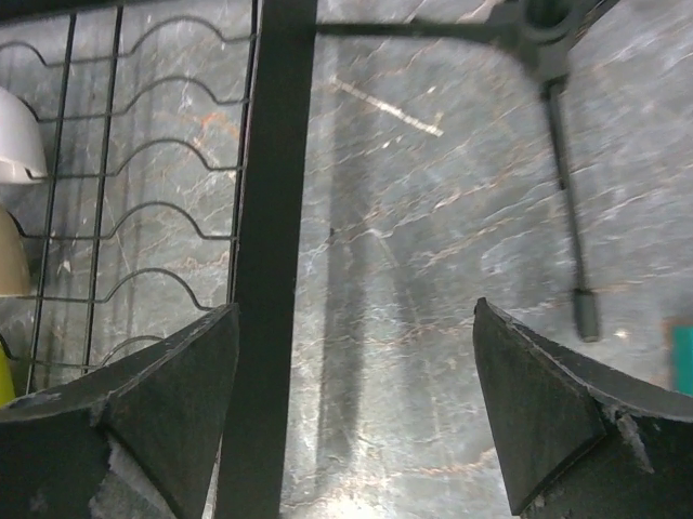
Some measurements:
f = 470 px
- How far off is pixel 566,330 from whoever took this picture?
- It's about 7.8 inches away.
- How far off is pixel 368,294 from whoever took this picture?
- It's about 9.1 inches away.
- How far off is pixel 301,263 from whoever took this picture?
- It's about 9.6 inches away.
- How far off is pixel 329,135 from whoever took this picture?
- It's about 9.7 inches away.
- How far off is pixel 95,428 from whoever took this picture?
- It's about 2.7 inches away.
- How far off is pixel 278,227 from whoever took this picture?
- It's about 9.1 inches away.
